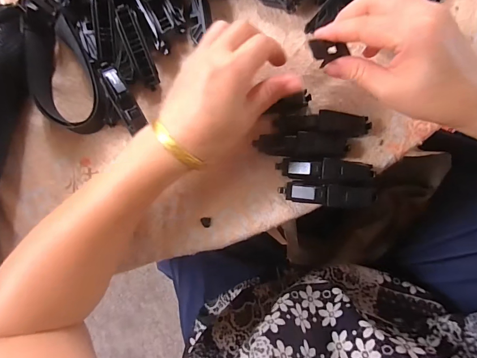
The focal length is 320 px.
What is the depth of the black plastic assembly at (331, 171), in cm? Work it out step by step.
Edges: (276, 166), (374, 174)
True size ≈ 8.5 cm
Apparent size = √((374 − 276)² + (174 − 166)²) = 98 px
Depth = focal length × true size ÷ apparent size = 320 × 8.5 ÷ 98 = 27.8 cm
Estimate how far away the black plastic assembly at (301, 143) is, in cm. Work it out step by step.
Edges: (253, 145), (349, 145)
True size ≈ 8.4 cm
Apparent size = 349 − 253 = 96 px
Depth = focal length × true size ÷ apparent size = 320 × 8.4 ÷ 96 = 28.0 cm
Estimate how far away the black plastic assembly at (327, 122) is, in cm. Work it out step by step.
Edges: (273, 121), (371, 126)
True size ≈ 8.6 cm
Apparent size = √((371 − 273)² + (126 − 121)²) = 98 px
Depth = focal length × true size ÷ apparent size = 320 × 8.6 ÷ 98 = 28.1 cm
